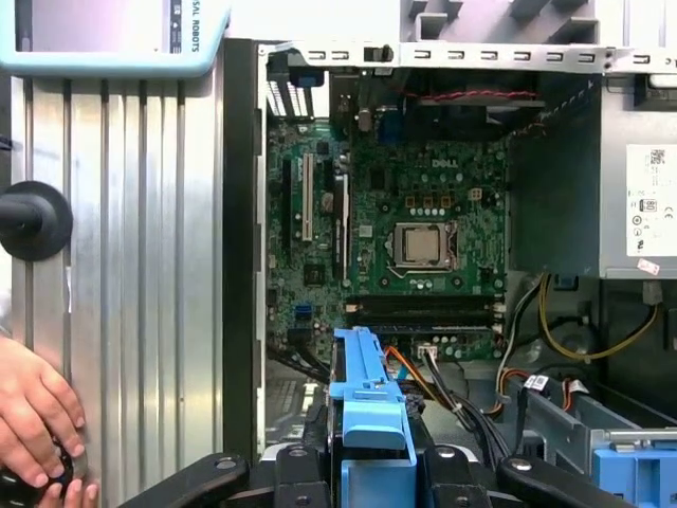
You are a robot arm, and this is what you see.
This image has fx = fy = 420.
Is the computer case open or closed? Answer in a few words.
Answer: Open, with its insides showing
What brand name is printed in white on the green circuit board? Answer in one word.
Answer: Dell
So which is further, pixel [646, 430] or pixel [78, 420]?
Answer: Pixel [78, 420]
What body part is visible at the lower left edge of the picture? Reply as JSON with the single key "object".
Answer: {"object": "hand"}
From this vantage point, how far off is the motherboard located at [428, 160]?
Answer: 16.8 inches
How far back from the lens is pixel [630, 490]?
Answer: 11.0 inches
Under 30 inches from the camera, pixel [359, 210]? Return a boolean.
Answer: True
